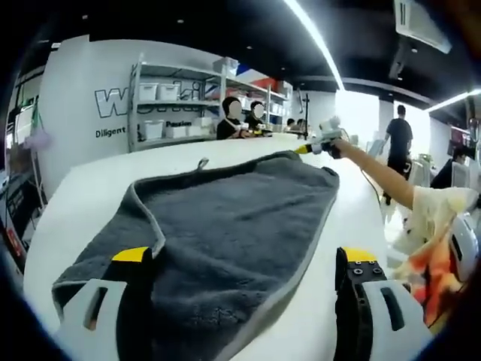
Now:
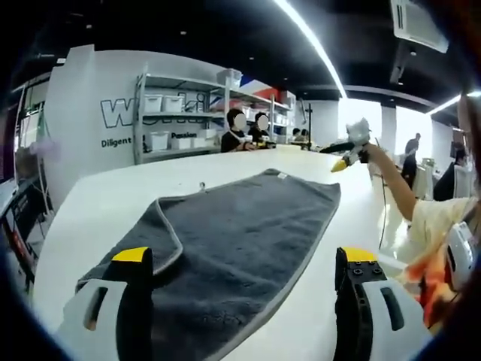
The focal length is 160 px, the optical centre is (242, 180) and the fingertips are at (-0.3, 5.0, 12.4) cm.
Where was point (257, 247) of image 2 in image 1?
[253, 238]
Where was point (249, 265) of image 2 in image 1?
[245, 260]
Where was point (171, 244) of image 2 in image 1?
[152, 236]
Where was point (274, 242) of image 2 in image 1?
[273, 232]
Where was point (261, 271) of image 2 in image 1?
[260, 267]
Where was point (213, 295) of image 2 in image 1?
[204, 295]
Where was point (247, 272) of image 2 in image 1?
[244, 268]
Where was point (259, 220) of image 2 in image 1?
[254, 208]
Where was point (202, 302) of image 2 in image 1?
[191, 305]
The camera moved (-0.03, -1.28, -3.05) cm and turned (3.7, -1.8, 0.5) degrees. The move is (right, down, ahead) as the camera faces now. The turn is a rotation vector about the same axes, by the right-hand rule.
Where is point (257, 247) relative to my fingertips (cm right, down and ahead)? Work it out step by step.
Same point in image 1: (253, 238)
Lens distortion: small
With the camera's turn undone = (253, 238) rotated by (-3.7, 1.8, -0.5) degrees = (259, 250)
Parallax in y = 250 - 247 = 3 px, too small to triangulate
Estimated depth: about 23.2 cm
Right of the camera: about 2.2 cm
Down from the camera: about 10.4 cm
From the fingertips = (right, down, depth) - fingertips = (2.2, 10.4, 23.2) - (-0.3, 5.0, 12.4) = (2.5, 5.4, 10.8) cm
Would closing now pinch that exact spot? no
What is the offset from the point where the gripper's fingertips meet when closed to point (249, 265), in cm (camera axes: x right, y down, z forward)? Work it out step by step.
Same point in image 1: (245, 260)
Lens distortion: small
With the camera's turn undone = (245, 260) rotated by (-3.7, 1.8, -0.5) degrees = (251, 273)
Parallax in y = 273 - 265 = 8 px, too small to triangulate
Estimated depth: about 19.3 cm
Right of the camera: about 0.8 cm
Down from the camera: about 11.4 cm
From the fingertips = (right, down, depth) - fingertips = (0.8, 11.4, 19.3) - (-0.3, 5.0, 12.4) = (1.1, 6.4, 6.9) cm
Would closing now pinch that exact spot? no
